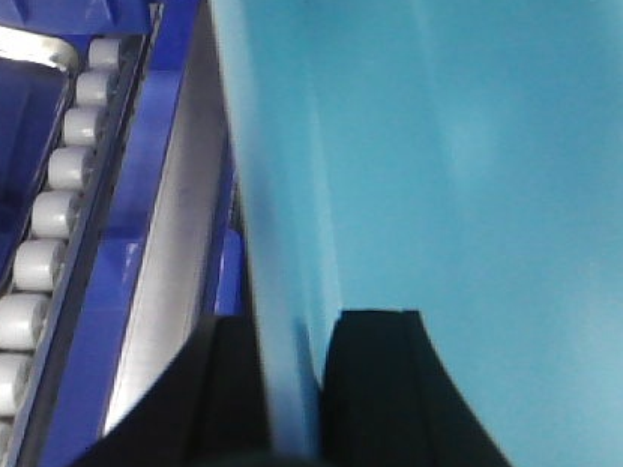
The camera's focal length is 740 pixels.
How far would I have to move to get from point <313, 310> to point <374, 113> in a straight line (centimeters)? Roughly is fine. Format: JSON
Answer: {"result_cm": 7}
Of point <313, 310> and point <32, 377>, which is a longer way from the camera? Format: JSON
Answer: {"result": "point <32, 377>"}
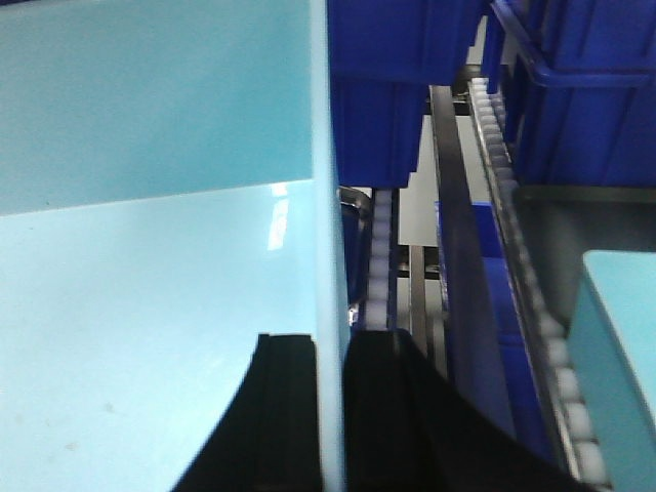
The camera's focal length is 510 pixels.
How far would I have to move to get from point <606, 213> to point <554, 141> in a straight line (centimeters)? Roughly is fine. Format: JSON
Answer: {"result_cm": 11}
Of point <226, 287> and point <606, 213>, which is a longer way from the camera? Format: JSON
Answer: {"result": "point <606, 213>"}
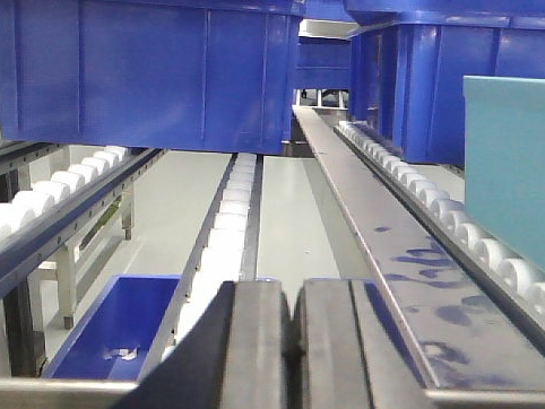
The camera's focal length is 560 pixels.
How far would I have to move to get from point <441, 329> to point <435, 211> in a straight line (centimeters)? Roughly is fine. Format: JSON
Answer: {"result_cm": 22}
Of point <238, 61> and point <453, 408>, which is a longer way from the camera? Format: JSON
Answer: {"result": "point <238, 61>"}
